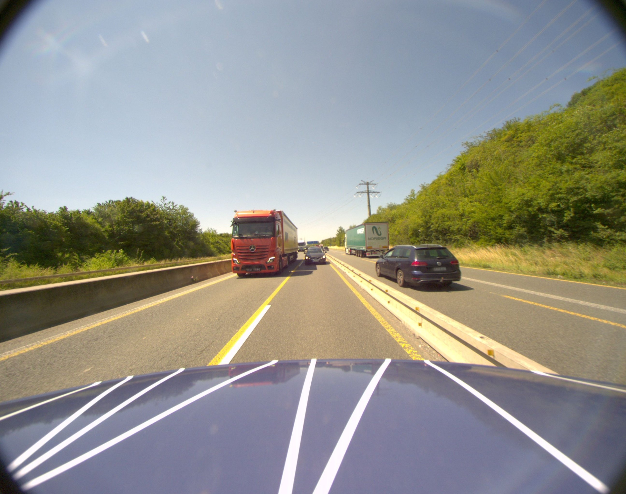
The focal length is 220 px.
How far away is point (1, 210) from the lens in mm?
22337

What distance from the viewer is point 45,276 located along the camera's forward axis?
20.1 m

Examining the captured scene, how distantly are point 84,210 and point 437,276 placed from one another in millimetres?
48322

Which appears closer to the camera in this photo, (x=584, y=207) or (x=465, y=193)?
(x=584, y=207)

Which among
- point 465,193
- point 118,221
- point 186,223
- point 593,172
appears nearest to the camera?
point 593,172

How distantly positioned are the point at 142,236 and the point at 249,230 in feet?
122

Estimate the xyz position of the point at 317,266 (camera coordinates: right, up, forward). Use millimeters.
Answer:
(291, -1393, 17604)

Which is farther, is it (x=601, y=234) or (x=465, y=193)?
(x=465, y=193)

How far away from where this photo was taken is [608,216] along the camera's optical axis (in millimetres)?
9375

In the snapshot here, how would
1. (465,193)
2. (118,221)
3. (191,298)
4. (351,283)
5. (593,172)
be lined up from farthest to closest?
(118,221) > (465,193) > (593,172) > (351,283) > (191,298)

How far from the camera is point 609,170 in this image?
9757 mm

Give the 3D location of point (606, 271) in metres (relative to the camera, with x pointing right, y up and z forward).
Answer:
(11.26, -0.84, 8.46)

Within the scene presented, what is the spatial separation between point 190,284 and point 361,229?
19167 millimetres

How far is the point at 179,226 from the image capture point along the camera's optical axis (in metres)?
50.4

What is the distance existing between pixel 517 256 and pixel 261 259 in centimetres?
1460

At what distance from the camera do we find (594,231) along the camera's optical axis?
32.5 feet

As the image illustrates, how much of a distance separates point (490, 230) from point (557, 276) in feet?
24.5

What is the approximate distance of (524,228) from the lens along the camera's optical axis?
1320 cm

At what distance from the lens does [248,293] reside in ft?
27.2

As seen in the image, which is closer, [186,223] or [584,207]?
[584,207]

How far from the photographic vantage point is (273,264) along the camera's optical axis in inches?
458

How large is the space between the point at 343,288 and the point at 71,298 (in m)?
7.88

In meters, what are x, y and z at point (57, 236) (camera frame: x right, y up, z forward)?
(-32.19, 1.57, 27.58)
